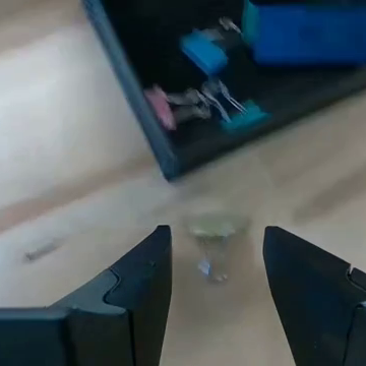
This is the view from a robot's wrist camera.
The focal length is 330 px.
the blue block located at x=313, y=30 left-right relation to gripper: right
EE-frame vertical error the blue block located at x=313, y=30: up by 69 millimeters
